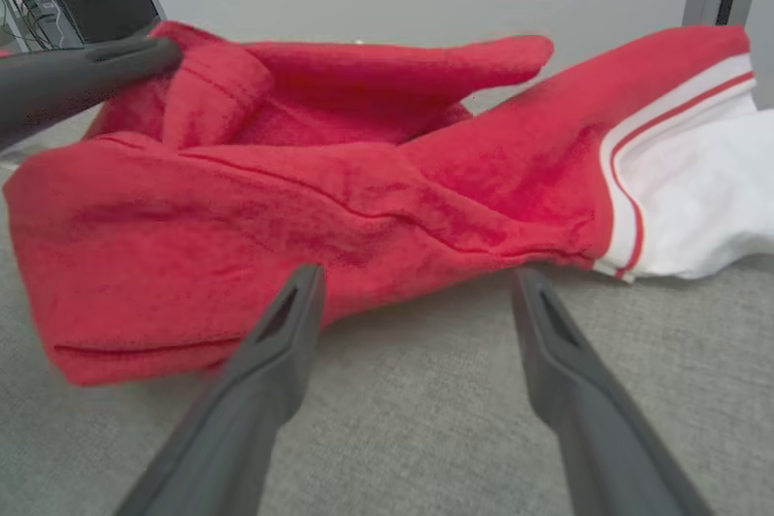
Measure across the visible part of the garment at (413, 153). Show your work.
Actual size ~ 29.2 cm
Edge pixels: (10, 227), (750, 92)
Size in the image = sqrt((750 - 10)**2 + (227 - 92)**2) = 752 px
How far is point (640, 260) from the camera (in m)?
0.16
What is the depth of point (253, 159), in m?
0.14
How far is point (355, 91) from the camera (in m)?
0.19
